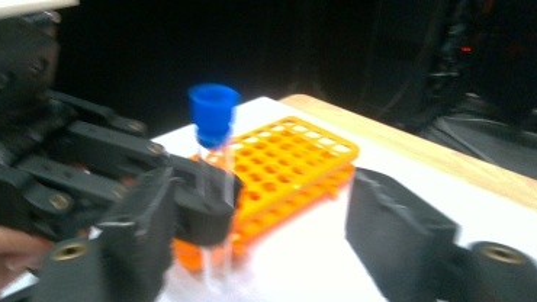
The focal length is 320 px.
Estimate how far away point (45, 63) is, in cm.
15.9
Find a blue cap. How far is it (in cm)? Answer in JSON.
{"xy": [214, 98], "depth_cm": 11.1}
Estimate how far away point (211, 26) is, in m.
1.23
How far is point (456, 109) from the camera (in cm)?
178.9
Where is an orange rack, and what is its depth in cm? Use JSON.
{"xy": [293, 157], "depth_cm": 35.9}
